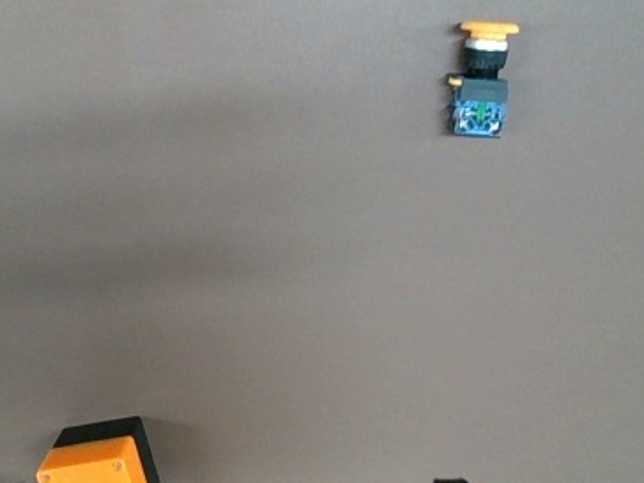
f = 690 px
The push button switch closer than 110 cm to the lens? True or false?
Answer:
True
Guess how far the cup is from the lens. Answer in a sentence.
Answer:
No cup in view, so I can't say.
